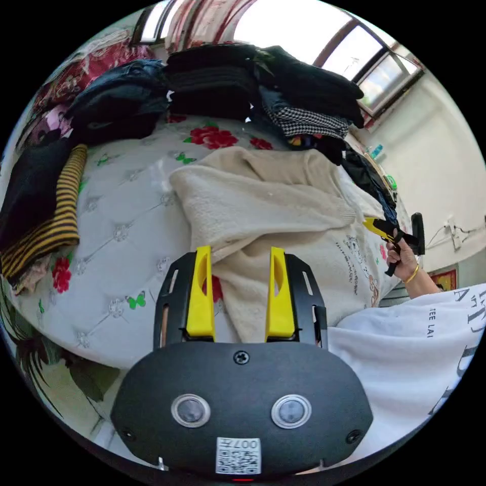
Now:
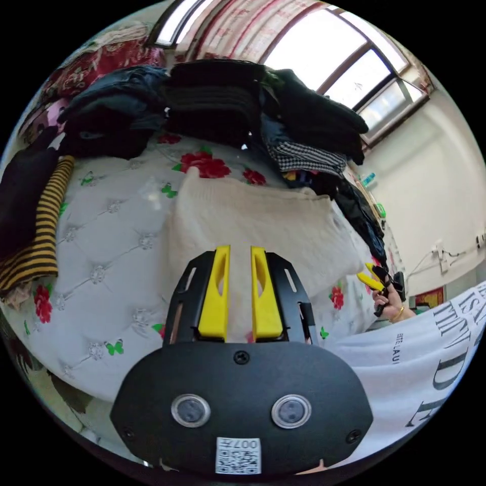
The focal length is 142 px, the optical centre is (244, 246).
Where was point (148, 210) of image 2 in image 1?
[166, 175]
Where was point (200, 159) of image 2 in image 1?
[208, 132]
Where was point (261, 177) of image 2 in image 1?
[268, 144]
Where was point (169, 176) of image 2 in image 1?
[182, 147]
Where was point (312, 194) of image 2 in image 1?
[318, 159]
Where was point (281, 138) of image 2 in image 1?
[280, 104]
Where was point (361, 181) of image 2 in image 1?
[369, 153]
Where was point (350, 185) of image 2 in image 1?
[357, 154]
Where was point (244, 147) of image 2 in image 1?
[247, 119]
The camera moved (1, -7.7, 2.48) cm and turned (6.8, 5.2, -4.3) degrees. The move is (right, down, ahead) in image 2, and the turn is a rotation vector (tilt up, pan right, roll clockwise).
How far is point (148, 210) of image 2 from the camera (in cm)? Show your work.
Match in image 1: (166, 175)
Lens distortion: too large to triangulate
Depth by eye ~ 28.5 cm
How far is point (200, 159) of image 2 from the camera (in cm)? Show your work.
Match in image 1: (208, 132)
Lens distortion: too large to triangulate
Depth by eye ~ 41.3 cm
